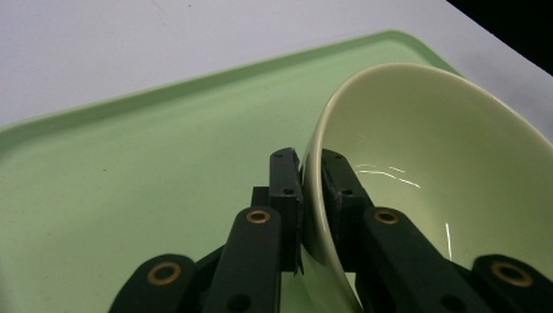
Which sits further from the lens, the point at (44, 254) or the point at (395, 51)? the point at (395, 51)
dist the point at (228, 39) to the tray at (132, 176)? 143 mm
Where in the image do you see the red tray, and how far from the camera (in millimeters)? I can't tell, because I don't see any red tray.
What's the camera's distance to the point at (243, 191)? 161 mm
